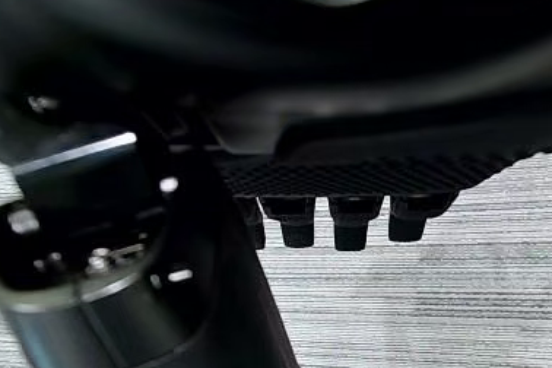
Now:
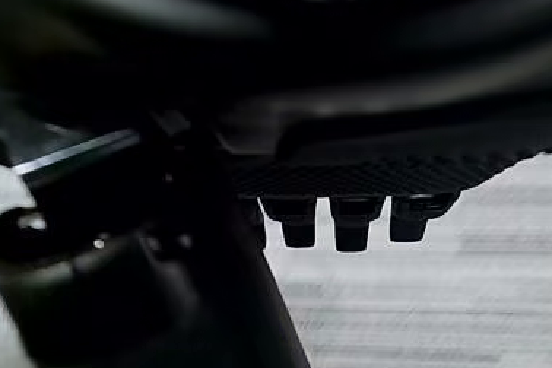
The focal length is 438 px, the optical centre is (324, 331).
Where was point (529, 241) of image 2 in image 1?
[461, 303]
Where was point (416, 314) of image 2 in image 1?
out of view
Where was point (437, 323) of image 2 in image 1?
out of view
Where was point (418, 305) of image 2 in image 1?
[349, 366]
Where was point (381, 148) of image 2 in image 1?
on the gripper
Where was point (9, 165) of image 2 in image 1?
on the gripper
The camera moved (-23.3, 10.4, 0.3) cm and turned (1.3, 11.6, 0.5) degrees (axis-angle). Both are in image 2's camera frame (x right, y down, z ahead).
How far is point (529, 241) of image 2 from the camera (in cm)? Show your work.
In image 1: (461, 303)
Lens distortion: small
Without the rotation = (461, 303) rotated by (-1.3, -11.6, -0.5) degrees = (368, 313)
Parallax in x = 368 - 529 = -161 px
Pixels from centre = 368 - 324 = 44 px
Depth = (focal length · move right - pixels from centre · move ahead) / parallax = (438 · (-23.3) - 44 · 0.3) / (-161) = (-10205.4 - 13.2) / (-161) = -10218.6 / (-161) = 63.5 cm
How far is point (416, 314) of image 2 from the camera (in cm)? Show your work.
In image 1: out of view, so can't triangulate
Estimated depth ≈ 64.4 cm
